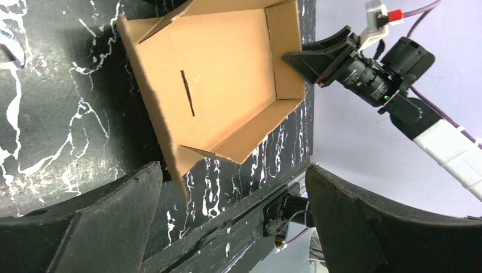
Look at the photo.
Gripper pointing at the slit with under 4 cm of offset from its axis? -> No.
Gripper pointing at the cardboard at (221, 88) with under 5 cm of offset from its axis? -> No.
What is the forward (approach-axis) distance from the jaw tips to the slit? Give it in cm. -> 16.5 cm.
